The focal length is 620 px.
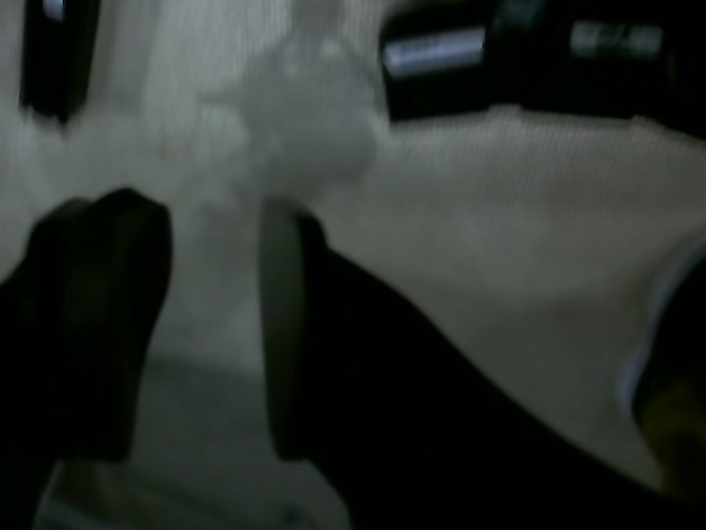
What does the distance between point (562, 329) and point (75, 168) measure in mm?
553

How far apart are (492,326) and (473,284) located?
0.204ft

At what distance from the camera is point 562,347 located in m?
0.72

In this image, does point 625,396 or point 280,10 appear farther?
point 625,396

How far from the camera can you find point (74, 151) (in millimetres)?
619

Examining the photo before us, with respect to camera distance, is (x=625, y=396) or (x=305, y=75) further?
(x=625, y=396)

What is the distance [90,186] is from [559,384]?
578 mm

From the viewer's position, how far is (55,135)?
609 mm

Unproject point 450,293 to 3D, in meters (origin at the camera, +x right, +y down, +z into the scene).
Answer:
(0.099, 0.031, 0.692)

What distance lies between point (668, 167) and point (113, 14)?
19.73 inches

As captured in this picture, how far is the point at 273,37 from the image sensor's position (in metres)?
0.54

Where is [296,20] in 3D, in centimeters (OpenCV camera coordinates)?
(-5.0, -20.7, 52.7)

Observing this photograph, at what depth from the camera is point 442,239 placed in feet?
2.13

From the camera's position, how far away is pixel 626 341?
2.338 ft

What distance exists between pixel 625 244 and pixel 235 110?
389mm

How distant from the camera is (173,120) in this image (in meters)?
0.59

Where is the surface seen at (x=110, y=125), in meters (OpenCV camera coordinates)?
(-0.248, -0.144, 0.599)

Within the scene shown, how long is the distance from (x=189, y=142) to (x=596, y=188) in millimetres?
380

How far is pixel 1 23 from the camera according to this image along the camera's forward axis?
1.768ft

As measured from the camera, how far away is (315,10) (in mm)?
521
